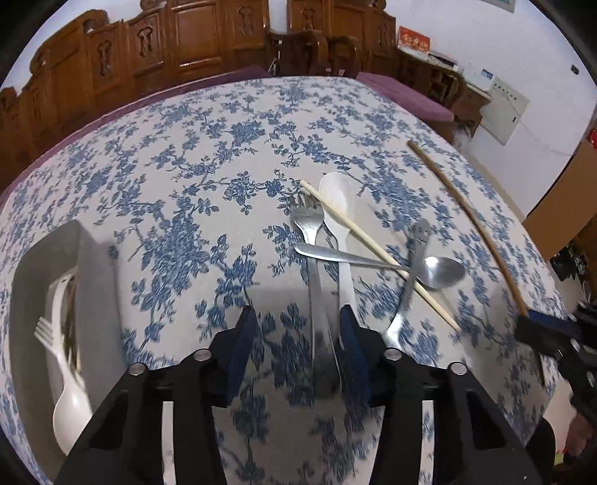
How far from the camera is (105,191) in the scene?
0.21 m

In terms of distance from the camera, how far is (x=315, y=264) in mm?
179

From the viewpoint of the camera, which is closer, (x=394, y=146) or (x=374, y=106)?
(x=394, y=146)

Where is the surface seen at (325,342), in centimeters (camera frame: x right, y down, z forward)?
(1.8, 6.0, 14.7)

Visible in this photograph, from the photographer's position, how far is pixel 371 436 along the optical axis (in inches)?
4.41

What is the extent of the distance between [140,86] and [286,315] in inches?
47.11

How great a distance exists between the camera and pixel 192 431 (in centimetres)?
4.1

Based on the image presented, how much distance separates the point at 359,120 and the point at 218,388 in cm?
39.8

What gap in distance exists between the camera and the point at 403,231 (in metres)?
0.21

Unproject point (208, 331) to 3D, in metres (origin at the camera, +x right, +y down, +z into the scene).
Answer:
(-0.062, 0.054, 0.144)

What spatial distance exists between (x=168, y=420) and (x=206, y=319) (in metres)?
0.08

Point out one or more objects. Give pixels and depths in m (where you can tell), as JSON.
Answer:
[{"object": "white plastic fork", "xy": [50, 336]}, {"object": "grey metal tray", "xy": [95, 284]}, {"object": "metal fork", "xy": [315, 284], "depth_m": 0.170}, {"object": "blue-flowered tablecloth", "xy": [209, 157], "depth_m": 0.243}, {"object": "white plastic spoon", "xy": [337, 188], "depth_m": 0.203}, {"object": "pale chopstick", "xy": [366, 239], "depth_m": 0.193}]

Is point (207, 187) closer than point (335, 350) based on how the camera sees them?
No

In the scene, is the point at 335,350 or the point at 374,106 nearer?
the point at 335,350

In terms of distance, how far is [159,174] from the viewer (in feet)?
0.74

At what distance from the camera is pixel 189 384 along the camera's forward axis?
0.06 m

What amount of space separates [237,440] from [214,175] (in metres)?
0.24

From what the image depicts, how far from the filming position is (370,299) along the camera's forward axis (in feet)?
0.55
